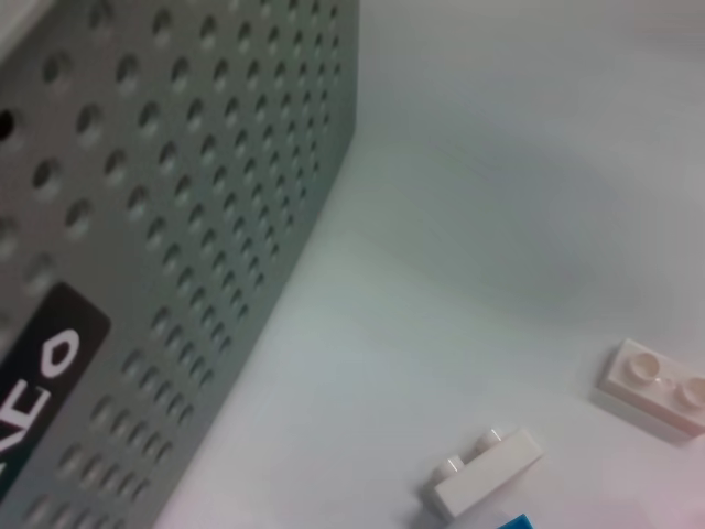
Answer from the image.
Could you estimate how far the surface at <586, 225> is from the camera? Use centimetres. 23.4 centimetres
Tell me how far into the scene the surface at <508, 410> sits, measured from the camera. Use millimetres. 208 millimetres
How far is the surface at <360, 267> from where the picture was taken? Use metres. 0.230 metres
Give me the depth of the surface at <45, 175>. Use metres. 0.093 metres
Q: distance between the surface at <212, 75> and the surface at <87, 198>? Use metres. 0.036 metres
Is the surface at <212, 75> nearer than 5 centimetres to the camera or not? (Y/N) N
